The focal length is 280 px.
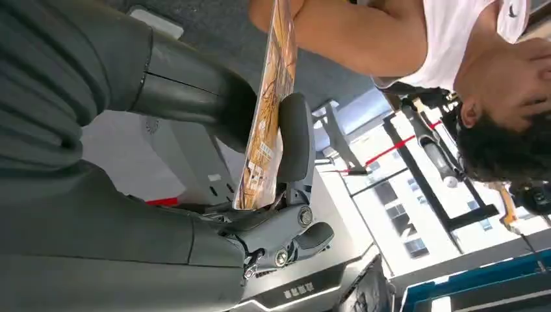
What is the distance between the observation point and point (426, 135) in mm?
1756

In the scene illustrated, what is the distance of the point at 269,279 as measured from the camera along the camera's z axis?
566.4 centimetres

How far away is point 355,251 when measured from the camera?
492.2 centimetres

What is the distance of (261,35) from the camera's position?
188.5 cm

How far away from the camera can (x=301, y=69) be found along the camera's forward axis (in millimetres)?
2580

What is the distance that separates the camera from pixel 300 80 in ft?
9.112
